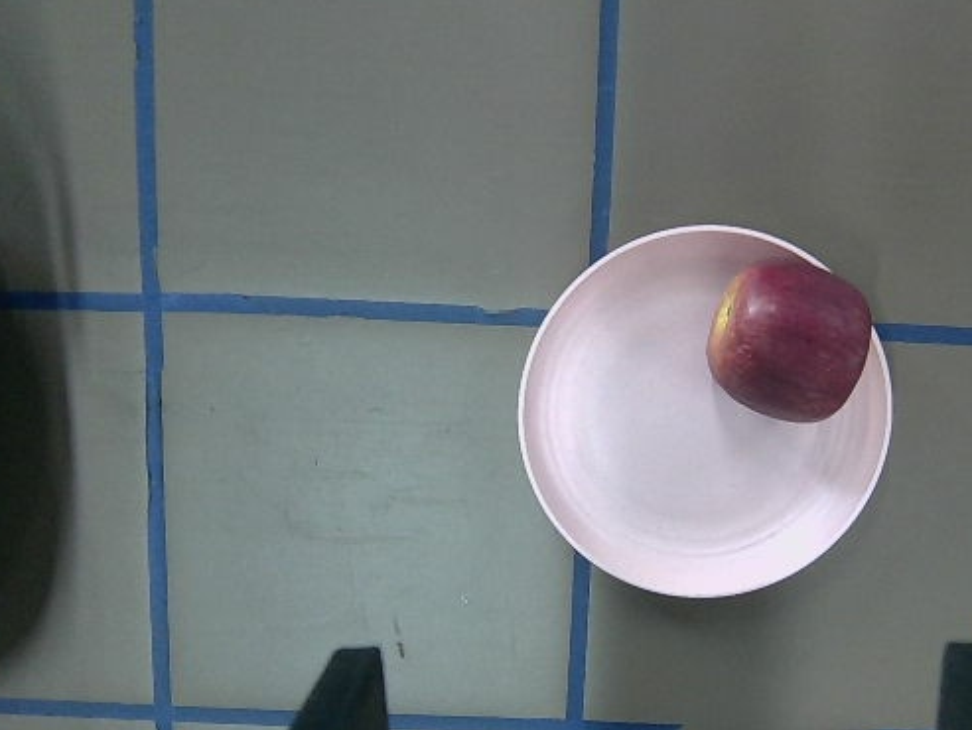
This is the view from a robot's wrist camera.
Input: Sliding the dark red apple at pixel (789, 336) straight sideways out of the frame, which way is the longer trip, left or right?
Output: left
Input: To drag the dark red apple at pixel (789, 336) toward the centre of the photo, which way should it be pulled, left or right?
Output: left
